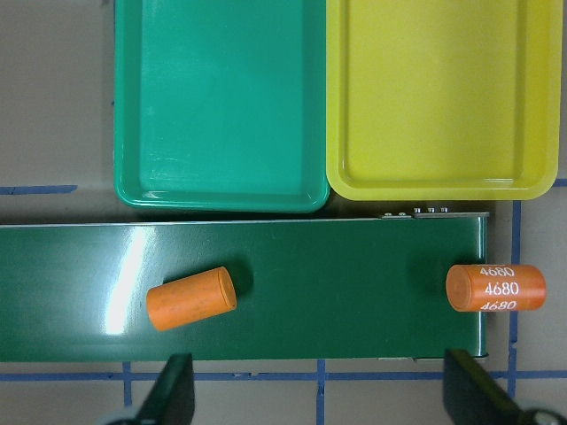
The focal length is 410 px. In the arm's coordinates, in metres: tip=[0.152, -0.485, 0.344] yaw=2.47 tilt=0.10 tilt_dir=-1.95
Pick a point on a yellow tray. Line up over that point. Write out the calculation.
Yellow tray: pixel (444, 88)
Where the gripper would land: (305, 267)
Gap right in the picture ~ 0.172 m
Gap up in the picture ~ 0.207 m
Picture right, in the arm's axes = (cos(yaw), sin(yaw)) = (cos(2.47), sin(2.47)) = (-0.783, 0.622)
Picture up, in the arm's axes = (-sin(yaw), cos(yaw)) = (-0.622, -0.783)
Move = gap right * picture right + gap up * picture up = 0.172 * (-0.783, 0.622) + 0.207 * (-0.622, -0.783) = (-0.263, -0.055) m
Goal = tip + move = (0.152, -0.485) + (-0.263, -0.055) = (-0.111, -0.540) m
Length of the move = sqrt((-0.263)**2 + (-0.055)**2) = 0.269 m
Lined up to begin with (within 0.02 m)? 0.269 >= 0.02, so no
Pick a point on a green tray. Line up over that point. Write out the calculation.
Green tray: pixel (219, 126)
Where the gripper would land: (305, 267)
Gap right in the picture ~ -0.101 m
Gap up in the picture ~ 0.167 m
Picture right, in the arm's axes = (cos(yaw), sin(yaw)) = (cos(2.47), sin(2.47)) = (-0.783, 0.622)
Picture up, in the arm's axes = (-sin(yaw), cos(yaw)) = (-0.622, -0.783)
Move = gap right * picture right + gap up * picture up = -0.101 * (-0.783, 0.622) + 0.167 * (-0.622, -0.783) = (-0.025, -0.194) m
Goal = tip + move = (0.152, -0.485) + (-0.025, -0.194) = (0.127, -0.679) m
Length of the move = sqrt((-0.025)**2 + (-0.194)**2) = 0.196 m
Lined up to begin with (within 0.02 m)? 0.196 >= 0.02, so no
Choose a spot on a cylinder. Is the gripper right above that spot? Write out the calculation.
Cylinder: pixel (475, 287)
Where the gripper would land: (305, 267)
Gap right in the picture ~ 0.170 m
Gap up in the picture ~ -0.017 m
Picture right, in the arm's axes = (cos(yaw), sin(yaw)) = (cos(2.47), sin(2.47)) = (-0.783, 0.622)
Picture up, in the arm's axes = (-sin(yaw), cos(yaw)) = (-0.622, -0.783)
Move = gap right * picture right + gap up * picture up = 0.170 * (-0.783, 0.622) + (-0.017) * (-0.622, -0.783) = (-0.123, 0.119) m
Goal = tip + move = (0.152, -0.485) + (-0.123, 0.119) = (0.029, -0.366) m
Length of the move = sqrt((-0.123)**2 + 0.119**2) = 0.171 m
Lined up (within 0.02 m)? 0.171 >= 0.02, so no
